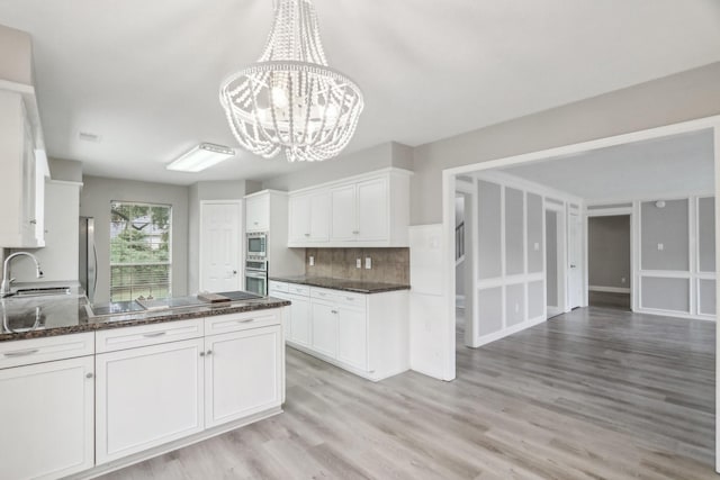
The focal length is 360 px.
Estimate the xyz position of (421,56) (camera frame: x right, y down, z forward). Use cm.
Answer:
(38, -113, 223)

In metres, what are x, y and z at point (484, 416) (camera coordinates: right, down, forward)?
(1.01, 1.43, 2.93)

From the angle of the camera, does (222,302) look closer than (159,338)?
No

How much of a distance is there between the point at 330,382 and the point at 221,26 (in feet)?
10.2

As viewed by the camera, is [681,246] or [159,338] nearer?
[159,338]

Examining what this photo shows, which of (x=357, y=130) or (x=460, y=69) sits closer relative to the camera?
(x=460, y=69)

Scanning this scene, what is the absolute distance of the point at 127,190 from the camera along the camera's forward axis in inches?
242

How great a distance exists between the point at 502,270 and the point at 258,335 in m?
3.84

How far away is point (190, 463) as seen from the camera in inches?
90.0

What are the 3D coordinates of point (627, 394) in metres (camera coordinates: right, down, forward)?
(2.48, 1.43, 3.35)

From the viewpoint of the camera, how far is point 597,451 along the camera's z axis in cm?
243

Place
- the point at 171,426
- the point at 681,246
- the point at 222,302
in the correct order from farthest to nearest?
1. the point at 681,246
2. the point at 222,302
3. the point at 171,426

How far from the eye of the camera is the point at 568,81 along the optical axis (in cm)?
253

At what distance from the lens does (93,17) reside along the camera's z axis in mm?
1843

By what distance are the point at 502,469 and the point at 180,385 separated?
2.14 metres

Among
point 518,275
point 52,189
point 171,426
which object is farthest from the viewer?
point 518,275

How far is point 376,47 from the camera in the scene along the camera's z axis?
2.12 meters

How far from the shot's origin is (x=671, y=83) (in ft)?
7.93

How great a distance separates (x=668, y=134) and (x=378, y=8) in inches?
82.4

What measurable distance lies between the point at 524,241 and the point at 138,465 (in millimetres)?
5642

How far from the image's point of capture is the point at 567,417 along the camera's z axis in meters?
2.90

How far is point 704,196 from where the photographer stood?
21.9 feet

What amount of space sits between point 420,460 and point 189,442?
158cm
